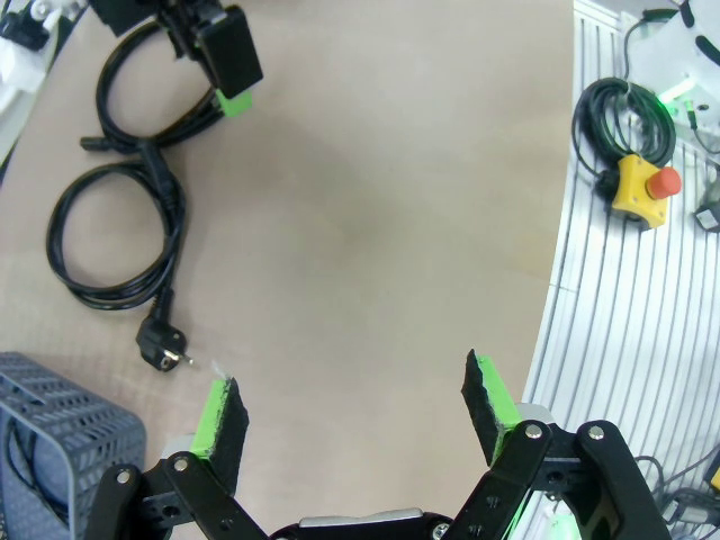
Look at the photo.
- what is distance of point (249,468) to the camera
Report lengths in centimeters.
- 31.2 cm
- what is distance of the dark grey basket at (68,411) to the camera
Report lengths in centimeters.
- 25.0 cm
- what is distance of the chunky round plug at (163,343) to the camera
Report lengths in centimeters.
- 29.6 cm
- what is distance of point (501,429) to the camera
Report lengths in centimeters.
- 9.9 cm
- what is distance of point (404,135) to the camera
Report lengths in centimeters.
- 34.1 cm
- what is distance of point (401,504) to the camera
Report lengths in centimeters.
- 31.0 cm
